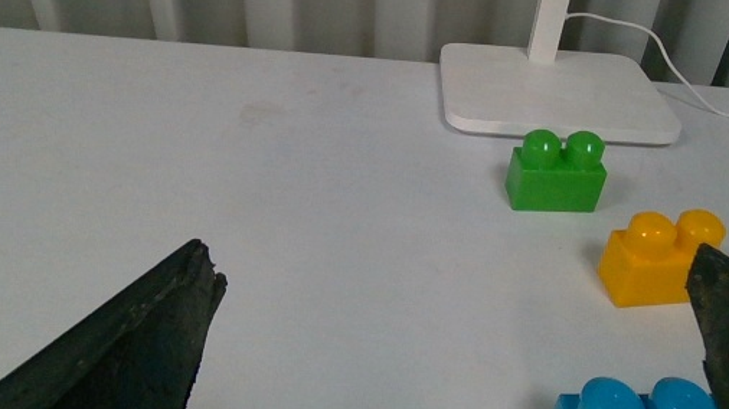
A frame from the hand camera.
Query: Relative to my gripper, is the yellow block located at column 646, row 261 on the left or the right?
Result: right
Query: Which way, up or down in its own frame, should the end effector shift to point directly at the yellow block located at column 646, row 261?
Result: down
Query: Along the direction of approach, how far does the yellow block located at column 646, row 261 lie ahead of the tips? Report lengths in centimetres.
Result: approx. 18.2 cm
